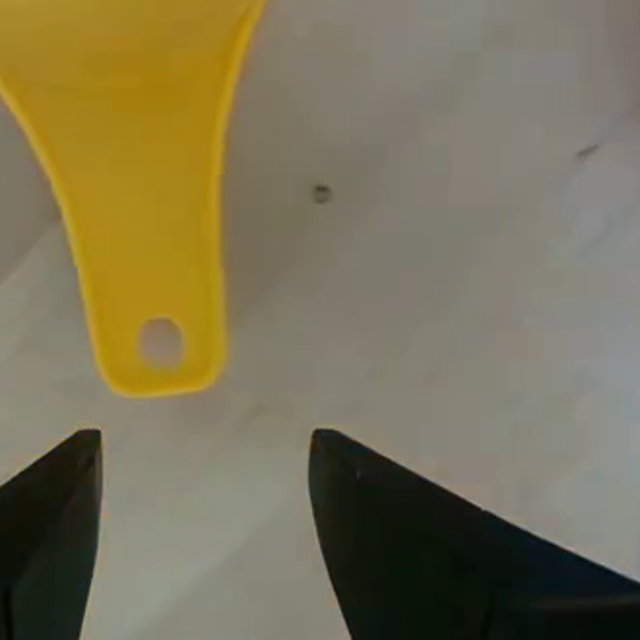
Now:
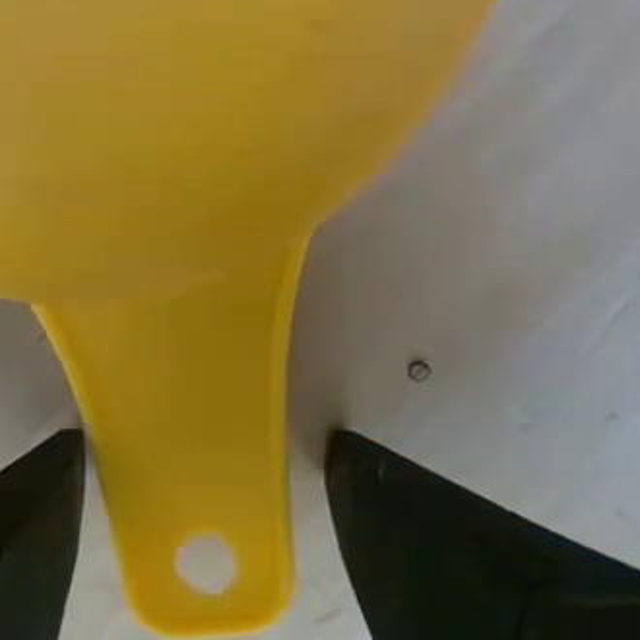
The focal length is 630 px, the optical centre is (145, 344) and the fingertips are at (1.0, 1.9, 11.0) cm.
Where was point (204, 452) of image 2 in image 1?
[154, 250]
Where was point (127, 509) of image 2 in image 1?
[96, 288]
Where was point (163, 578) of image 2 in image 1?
[126, 349]
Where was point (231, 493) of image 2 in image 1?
[175, 283]
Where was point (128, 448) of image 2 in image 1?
[97, 241]
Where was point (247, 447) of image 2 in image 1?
[189, 243]
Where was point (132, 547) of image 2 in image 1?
[102, 321]
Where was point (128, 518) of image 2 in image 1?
[98, 295]
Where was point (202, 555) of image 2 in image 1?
[155, 332]
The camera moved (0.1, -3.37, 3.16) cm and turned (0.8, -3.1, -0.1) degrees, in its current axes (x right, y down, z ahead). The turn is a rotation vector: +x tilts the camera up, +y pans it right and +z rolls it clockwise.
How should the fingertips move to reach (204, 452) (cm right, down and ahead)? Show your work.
Match in image 1: (154, 250)
Lens distortion: small
Without the rotation = (154, 250) rotated by (-0.8, 3.1, 0.1) degrees = (188, 259)
Shift in y = 259 - 452 = -193 px
Pixels from centre = 259 - 344 = -85 px
Depth = (focal length × move down - pixels from centre × move ahead) / shift = (630 × (-3.37) - (-85) × 3.16) / (-193) = (-2123.1 - (-268.6)) / (-193) = -1854.5 / (-193) = 9.6 cm
Right of the camera = (x - centre x) × depth / focal length = (204 - 145) × 9.6 / 630 = 0.9 cm
Down from the camera = (y - centre y) × depth / focal length = (452 - 344) × 9.6 / 630 = 1.6 cm
From the fingertips = (right, down, depth) - fingertips = (0.9, 1.6, 9.6) - (1.0, 1.9, 11.0) = (-0.1, -0.3, -1.4) cm
Is that point where the fingertips would close? yes
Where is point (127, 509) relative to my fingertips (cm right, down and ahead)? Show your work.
Match in image 1: (96, 288)
Lens distortion: small
Without the rotation = (96, 288) rotated by (-0.8, 3.1, 0.1) degrees = (130, 297)
Shift in y = 297 - 509 = -212 px
Pixels from centre = 297 - 344 = -47 px
Depth = (focal length × move down - pixels from centre × move ahead) / shift = (630 × (-3.37) - (-47) × 3.16) / (-212) = (-2123.1 - (-148.52)) / (-212) = -1974.58 / (-212) = 9.3 cm
Right of the camera = (x - centre x) × depth / focal length = (127 - 145) × 9.3 / 630 = -0.3 cm
Down from the camera = (y - centre y) × depth / focal length = (509 - 344) × 9.3 / 630 = 2.4 cm
From the fingertips = (right, down, depth) - fingertips = (-0.3, 2.4, 9.3) - (1.0, 1.9, 11.0) = (-1.3, 0.5, -1.7) cm
Is that point where the fingertips would close? yes
